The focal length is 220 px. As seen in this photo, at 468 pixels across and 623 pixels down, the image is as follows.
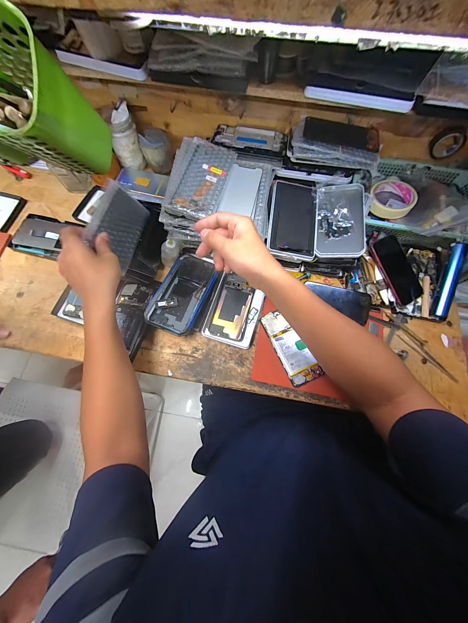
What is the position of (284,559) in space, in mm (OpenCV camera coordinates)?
(46, 227, 200)

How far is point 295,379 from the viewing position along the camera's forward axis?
420 millimetres

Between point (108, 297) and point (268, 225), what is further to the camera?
point (268, 225)

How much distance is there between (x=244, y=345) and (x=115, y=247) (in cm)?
30.2

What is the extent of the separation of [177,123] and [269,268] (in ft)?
1.59

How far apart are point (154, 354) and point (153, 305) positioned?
0.10 metres

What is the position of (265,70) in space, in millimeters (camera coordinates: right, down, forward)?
(54, -413, 375)

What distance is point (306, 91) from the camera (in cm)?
37.6

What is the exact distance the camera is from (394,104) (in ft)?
1.17

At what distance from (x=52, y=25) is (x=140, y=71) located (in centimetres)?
20.3

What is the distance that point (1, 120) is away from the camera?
0.587 ft

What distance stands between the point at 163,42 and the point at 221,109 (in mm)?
152

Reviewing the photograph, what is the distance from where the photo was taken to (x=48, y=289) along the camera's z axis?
48.7 centimetres

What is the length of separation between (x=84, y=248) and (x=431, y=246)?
691mm

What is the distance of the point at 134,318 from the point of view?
44.6 centimetres

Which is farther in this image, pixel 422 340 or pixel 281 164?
pixel 281 164

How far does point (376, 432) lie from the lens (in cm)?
31.7

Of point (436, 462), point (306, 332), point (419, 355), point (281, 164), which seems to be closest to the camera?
point (436, 462)

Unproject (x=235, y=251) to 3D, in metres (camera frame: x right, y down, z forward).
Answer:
(0.002, -0.079, 0.290)

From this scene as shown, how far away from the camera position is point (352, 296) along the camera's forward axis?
454 mm

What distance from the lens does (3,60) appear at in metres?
0.20

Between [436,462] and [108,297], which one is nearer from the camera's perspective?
[436,462]

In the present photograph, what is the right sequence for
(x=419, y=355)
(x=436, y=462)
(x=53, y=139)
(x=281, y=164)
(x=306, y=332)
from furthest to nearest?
(x=281, y=164)
(x=419, y=355)
(x=306, y=332)
(x=436, y=462)
(x=53, y=139)
